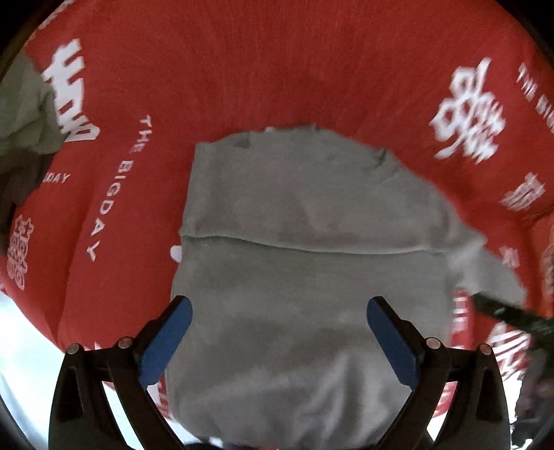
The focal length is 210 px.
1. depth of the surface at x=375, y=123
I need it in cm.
About 27.7 centimeters
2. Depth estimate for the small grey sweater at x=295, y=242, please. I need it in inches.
About 11.1 inches
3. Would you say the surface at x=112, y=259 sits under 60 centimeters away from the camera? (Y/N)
Y
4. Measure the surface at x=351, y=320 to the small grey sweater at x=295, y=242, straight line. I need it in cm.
About 12.9 centimeters
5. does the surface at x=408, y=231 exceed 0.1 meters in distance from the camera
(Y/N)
Y
